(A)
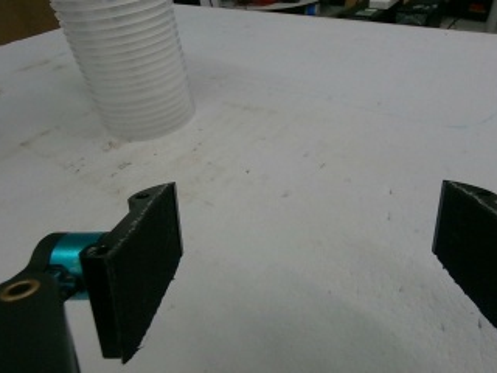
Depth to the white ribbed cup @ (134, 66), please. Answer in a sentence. I'd estimate 214mm.
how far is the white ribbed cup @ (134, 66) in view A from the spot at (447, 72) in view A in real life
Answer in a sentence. They're about 252mm apart.
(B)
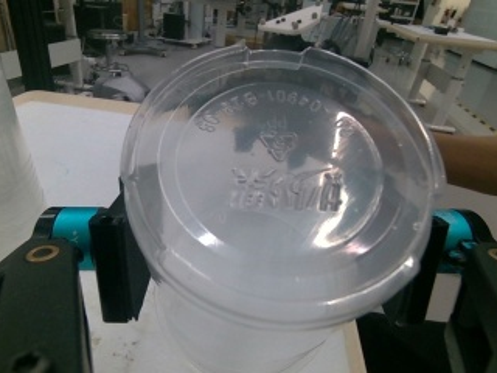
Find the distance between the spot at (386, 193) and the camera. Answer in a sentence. The camera is 86mm from the spot at (386, 193).
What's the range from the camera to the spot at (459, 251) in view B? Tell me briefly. 84mm or so.
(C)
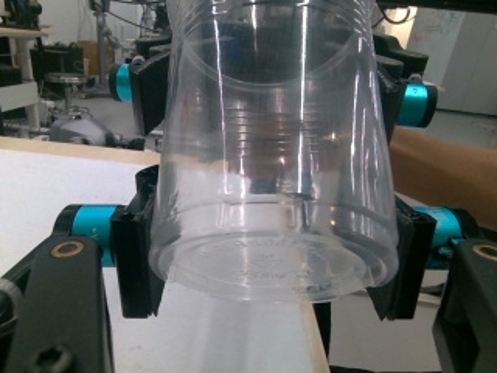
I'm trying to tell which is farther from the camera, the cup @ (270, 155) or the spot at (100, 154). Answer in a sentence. The spot at (100, 154) sits farther back.
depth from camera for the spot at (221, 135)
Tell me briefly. Around 79mm.
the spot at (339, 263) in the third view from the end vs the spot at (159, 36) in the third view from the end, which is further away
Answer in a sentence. The spot at (159, 36) in the third view from the end sits farther back.
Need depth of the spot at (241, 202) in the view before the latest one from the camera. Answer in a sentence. I'd estimate 81mm.
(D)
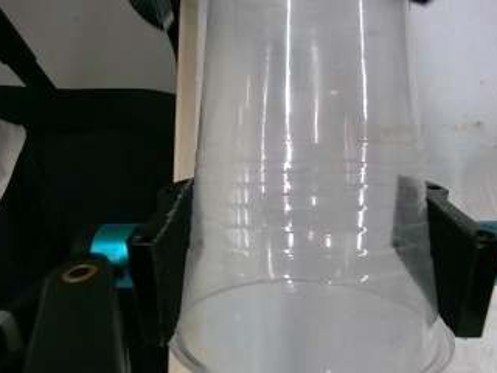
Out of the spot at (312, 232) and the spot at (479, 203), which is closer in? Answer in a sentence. I'd say the spot at (312, 232).
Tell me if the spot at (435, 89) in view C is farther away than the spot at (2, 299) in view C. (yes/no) Yes.
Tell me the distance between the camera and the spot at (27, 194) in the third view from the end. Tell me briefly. About 153mm.
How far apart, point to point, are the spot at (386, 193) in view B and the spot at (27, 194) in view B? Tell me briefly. roughly 155mm
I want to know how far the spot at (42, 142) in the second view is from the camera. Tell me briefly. Around 461mm.
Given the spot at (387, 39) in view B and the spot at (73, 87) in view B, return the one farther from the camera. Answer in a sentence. The spot at (387, 39) in view B is further.
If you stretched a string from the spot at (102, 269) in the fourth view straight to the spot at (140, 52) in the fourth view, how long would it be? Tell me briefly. Looks like 1229mm.
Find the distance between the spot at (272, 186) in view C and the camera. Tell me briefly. Somewhere near 75mm.
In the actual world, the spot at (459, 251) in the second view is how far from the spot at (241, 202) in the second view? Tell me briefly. approx 53mm
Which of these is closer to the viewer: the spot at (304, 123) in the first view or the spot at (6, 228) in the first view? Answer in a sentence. It looks like the spot at (6, 228) in the first view is nearer.
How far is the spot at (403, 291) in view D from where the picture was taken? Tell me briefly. 77mm from the camera.
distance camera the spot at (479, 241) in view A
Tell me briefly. Estimated at 78mm.
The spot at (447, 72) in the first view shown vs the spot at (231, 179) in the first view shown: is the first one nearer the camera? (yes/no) No.
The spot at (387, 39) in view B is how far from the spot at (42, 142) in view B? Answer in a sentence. My estimate is 4604mm.
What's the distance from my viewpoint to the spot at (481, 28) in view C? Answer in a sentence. I'd say 4380mm.
